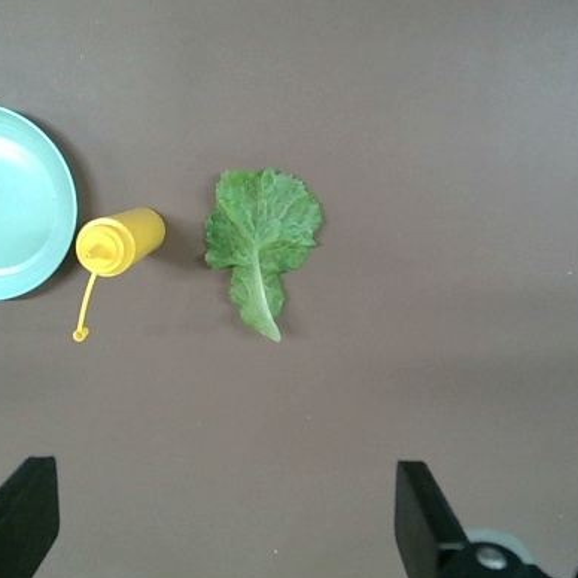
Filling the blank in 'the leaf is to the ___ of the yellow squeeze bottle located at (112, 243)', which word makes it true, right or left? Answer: right
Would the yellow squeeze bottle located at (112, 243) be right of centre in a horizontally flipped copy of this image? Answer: yes
